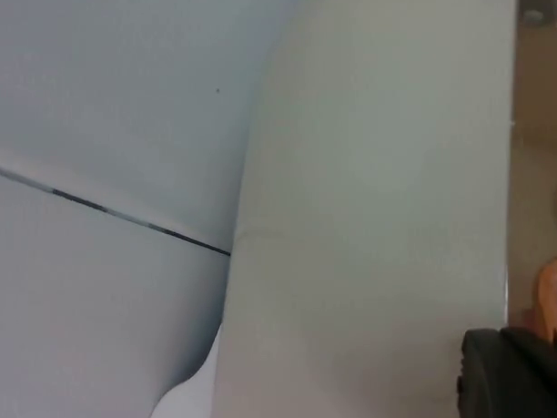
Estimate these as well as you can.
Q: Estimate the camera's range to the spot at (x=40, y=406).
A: about 0.363 m
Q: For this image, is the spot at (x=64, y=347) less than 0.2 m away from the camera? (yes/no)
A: no
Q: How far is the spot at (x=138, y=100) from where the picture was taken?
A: about 0.387 m
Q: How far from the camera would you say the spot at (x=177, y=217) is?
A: about 0.442 m
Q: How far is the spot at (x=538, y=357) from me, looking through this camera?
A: about 0.101 m
